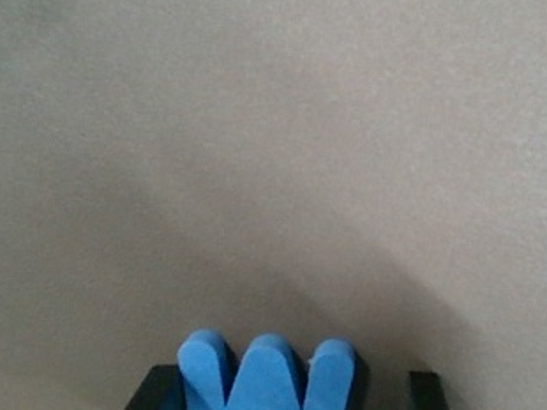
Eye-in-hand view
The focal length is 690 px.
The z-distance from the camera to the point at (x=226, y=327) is 0.16m.
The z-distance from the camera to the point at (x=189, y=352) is 0.16m.
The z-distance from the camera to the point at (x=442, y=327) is 0.15m.
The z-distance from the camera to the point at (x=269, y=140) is 0.15m.
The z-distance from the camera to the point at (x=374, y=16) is 0.14m.
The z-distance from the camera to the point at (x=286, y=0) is 0.14m.
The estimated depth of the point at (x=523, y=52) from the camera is 0.14m.
